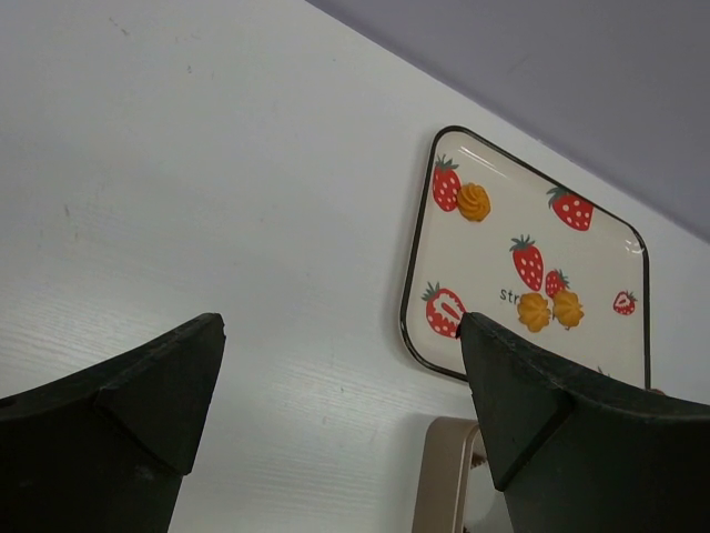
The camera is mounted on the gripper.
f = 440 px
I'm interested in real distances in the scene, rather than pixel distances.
Operator: Please compute the straight-line distance between the point at (458, 19) and the point at (290, 194). Round it. Answer in a sentence.
Robot: The direct distance between the point at (458, 19) and the point at (290, 194) works out to 0.24 m.
Operator: Is distance camera to the point at (429, 512) smaller than 0.76 m?
Robot: Yep.
Operator: How far does the camera sit from the point at (585, 243)? Round it. Answer in a sentence.
Robot: The point at (585, 243) appears at a camera distance of 0.53 m.
Operator: Which one is closer up, the point at (458, 19) or the point at (202, 421)? Answer in a sentence.
Robot: Looking at the point at (458, 19) and the point at (202, 421), the camera sits closer to the point at (202, 421).
Operator: Which one's further back, the point at (403, 422) or the point at (549, 224)? Answer in a sentence.
Robot: Seen from the camera, of the point at (403, 422) and the point at (549, 224) the further one is the point at (549, 224).
Operator: In this picture, how far from the camera is the point at (290, 194)? Round it. Answer in a sentence.
Robot: From the viewpoint of this photo, the point at (290, 194) is 0.38 m away.
